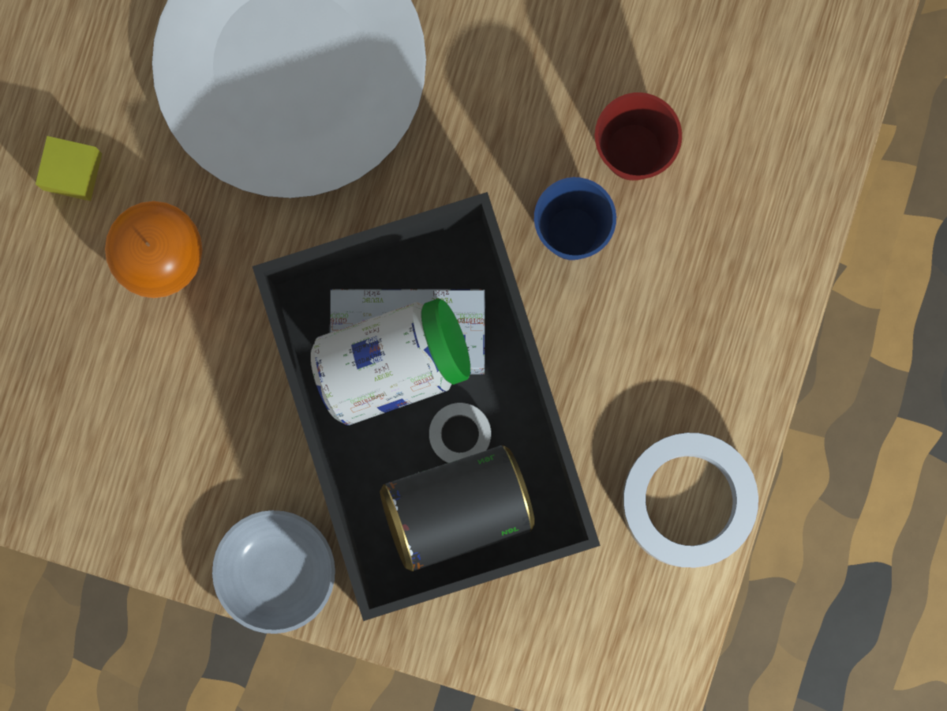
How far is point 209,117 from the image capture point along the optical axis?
2555mm

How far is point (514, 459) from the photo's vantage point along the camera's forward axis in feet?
7.973

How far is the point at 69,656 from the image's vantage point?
316.1cm

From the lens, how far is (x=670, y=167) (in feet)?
8.389

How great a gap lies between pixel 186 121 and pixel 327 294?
189mm

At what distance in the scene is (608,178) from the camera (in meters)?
2.557

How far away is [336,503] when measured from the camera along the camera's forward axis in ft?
7.973

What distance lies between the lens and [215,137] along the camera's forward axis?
255.0cm

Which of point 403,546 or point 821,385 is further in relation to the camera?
point 821,385

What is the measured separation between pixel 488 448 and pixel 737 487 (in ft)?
0.701

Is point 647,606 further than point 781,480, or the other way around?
point 781,480

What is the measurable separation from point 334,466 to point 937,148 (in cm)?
94.2

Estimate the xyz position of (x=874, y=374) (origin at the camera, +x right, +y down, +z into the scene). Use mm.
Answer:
(422, 20, 3171)

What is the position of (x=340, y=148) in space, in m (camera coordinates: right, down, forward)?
(-0.113, -0.176, 2.551)

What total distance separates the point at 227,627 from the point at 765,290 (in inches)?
34.00

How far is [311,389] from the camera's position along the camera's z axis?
254.5cm
